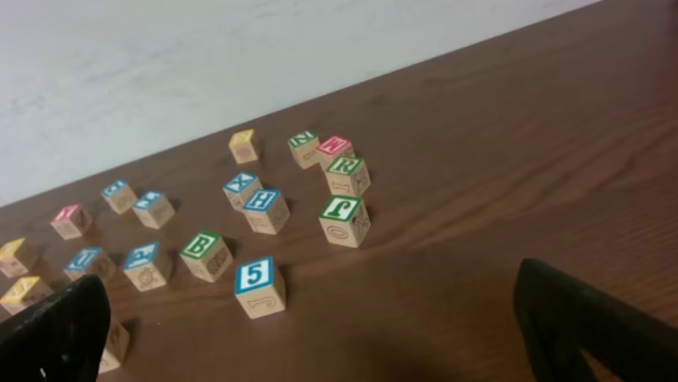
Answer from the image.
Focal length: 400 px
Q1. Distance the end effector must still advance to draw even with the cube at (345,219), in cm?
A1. 20.1

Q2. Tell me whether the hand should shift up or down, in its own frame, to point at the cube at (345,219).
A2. down

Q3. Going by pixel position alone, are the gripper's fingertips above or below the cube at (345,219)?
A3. below

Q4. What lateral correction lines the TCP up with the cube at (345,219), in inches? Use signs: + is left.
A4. -1.3

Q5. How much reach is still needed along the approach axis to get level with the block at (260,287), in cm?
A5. 15.4

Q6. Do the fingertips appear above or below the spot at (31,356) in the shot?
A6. above

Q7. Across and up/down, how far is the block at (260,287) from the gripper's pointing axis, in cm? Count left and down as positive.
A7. (3.1, 13.6)

